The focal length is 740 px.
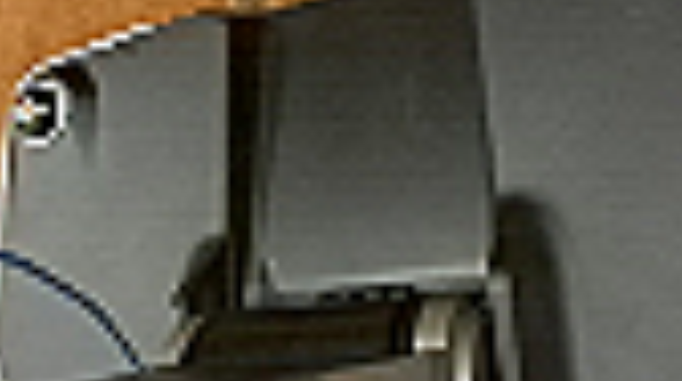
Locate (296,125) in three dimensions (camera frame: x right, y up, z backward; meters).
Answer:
(-0.032, 0.047, -0.527)

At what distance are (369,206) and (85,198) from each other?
0.758 feet

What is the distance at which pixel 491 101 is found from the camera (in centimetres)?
43.1

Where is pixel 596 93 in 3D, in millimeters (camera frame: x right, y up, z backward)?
(143, 55, -406)

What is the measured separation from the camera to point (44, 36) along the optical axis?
3.202ft

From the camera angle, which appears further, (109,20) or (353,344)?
(109,20)

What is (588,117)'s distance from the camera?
405 millimetres

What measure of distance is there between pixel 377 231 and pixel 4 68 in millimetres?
735

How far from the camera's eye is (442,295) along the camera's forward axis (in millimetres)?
354

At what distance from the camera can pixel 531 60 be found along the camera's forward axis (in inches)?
16.73

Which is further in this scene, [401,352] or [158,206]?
[158,206]

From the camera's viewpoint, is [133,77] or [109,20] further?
[109,20]

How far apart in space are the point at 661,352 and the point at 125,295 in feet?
1.18

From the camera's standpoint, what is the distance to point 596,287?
0.38 metres

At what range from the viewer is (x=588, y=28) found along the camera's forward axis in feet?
1.36

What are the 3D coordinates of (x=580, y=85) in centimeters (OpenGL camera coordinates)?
(13.5, 6.0, -41.0)

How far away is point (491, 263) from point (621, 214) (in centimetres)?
7.4

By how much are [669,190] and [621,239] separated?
36 mm

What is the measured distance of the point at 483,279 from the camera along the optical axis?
17.12 inches

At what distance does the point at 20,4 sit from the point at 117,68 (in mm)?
517

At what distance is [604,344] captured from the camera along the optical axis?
14.74 inches

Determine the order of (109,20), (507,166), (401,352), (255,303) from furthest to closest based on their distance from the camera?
1. (109,20)
2. (255,303)
3. (507,166)
4. (401,352)

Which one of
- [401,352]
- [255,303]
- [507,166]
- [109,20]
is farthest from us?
[109,20]
